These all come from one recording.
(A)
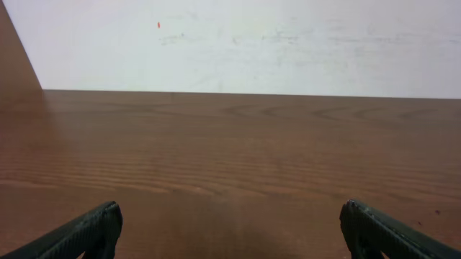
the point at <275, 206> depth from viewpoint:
12 inches.
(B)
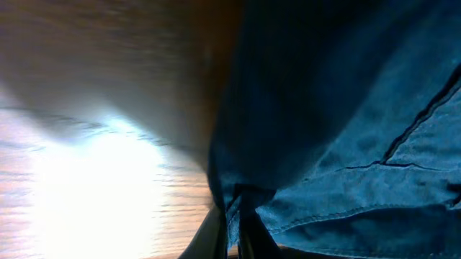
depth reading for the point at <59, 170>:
3 inches.
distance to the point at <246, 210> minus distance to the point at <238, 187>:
-1 inch.
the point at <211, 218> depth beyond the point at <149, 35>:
1 inch.
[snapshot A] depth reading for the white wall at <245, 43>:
22 inches.
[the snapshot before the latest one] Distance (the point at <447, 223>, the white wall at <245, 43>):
19 inches.
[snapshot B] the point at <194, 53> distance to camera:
2 inches.
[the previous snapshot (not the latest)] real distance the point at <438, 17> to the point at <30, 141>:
34 inches.
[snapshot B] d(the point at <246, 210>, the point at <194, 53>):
2 inches.
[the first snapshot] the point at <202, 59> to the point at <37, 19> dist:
16 inches.
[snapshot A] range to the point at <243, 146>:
16 inches.
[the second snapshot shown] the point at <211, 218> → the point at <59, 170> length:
2 inches.
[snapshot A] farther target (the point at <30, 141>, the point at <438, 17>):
The point at <438, 17>.
